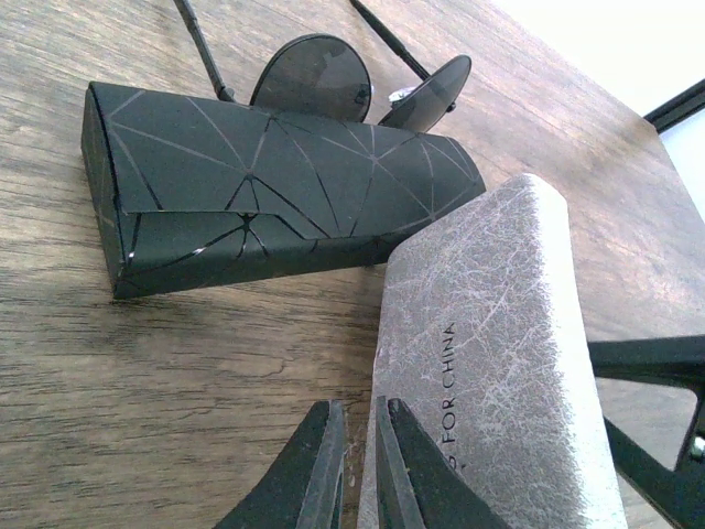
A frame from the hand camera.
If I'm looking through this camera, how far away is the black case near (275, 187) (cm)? 13.2 centimetres from the camera.
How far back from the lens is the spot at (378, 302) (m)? The spot at (378, 302) sits about 0.185 metres away.
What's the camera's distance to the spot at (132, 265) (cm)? The camera is 11.0 centimetres from the spot at (132, 265).
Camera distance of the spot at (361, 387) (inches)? Around 6.4 inches.
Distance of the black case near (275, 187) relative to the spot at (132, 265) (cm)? I'd say 4.6 centimetres.
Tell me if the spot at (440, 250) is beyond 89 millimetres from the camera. Yes.
